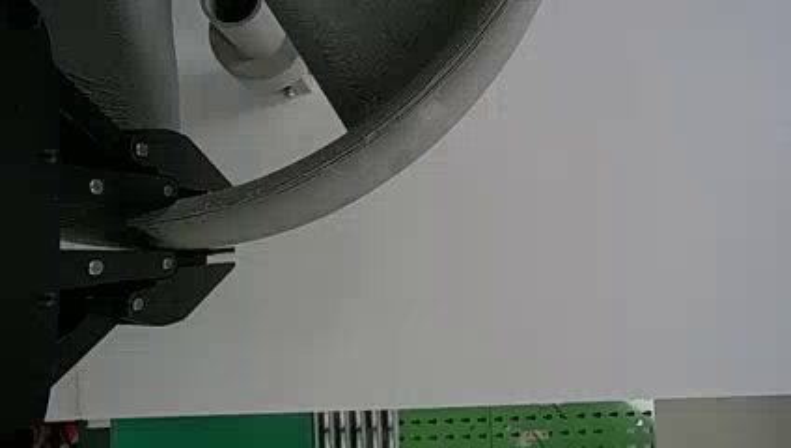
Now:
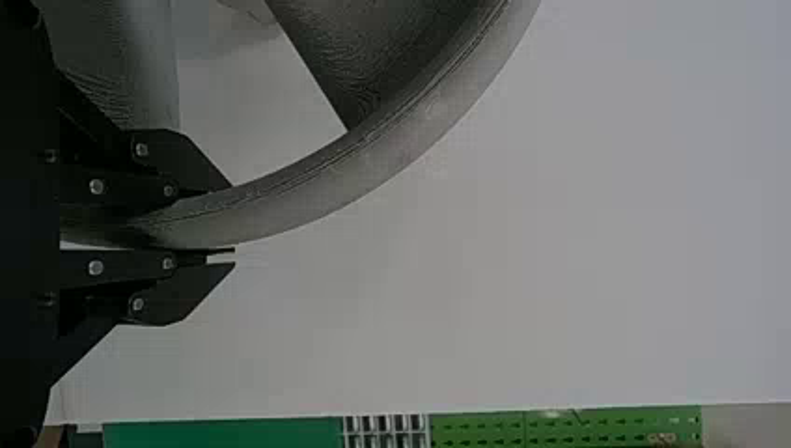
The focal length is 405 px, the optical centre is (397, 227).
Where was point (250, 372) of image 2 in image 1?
[244, 373]
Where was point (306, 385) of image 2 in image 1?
[291, 384]
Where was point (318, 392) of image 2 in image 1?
[300, 391]
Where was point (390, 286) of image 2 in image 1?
[362, 303]
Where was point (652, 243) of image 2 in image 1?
[565, 272]
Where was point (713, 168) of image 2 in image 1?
[610, 216]
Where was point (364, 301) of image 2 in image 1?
[341, 315]
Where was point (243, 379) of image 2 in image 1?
[237, 380]
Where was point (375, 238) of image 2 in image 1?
[351, 263]
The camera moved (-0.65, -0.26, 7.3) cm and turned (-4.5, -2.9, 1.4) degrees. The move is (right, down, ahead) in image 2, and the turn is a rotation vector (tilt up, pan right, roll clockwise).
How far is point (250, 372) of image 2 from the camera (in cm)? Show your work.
In image 1: (244, 373)
Lens distortion: small
Without the rotation = (244, 373) rotated by (4.5, 2.9, -1.4) degrees = (273, 339)
Shift in y = 339 - 372 = -33 px
Pixels from centre = 339 - 227 = 112 px
Depth = (focal length · move down - pixels from centre · move ahead) / shift = (405 · (-0.26) - 112 · 7.3) / (-33) = (-105.3 - 817.6) / (-33) = -922.9 / (-33) = 28.0 cm
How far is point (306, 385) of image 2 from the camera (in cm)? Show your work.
In image 1: (291, 384)
Lens distortion: small
Without the rotation = (291, 384) rotated by (4.5, 2.9, -1.4) degrees = (318, 349)
Shift in y = 349 - 385 = -36 px
Pixels from centre = 349 - 227 = 122 px
Depth = (focal length · move down - pixels from centre · move ahead) / shift = (405 · (-0.26) - 122 · 7.3) / (-36) = (-105.3 - 890.6) / (-36) = -995.9 / (-36) = 27.7 cm
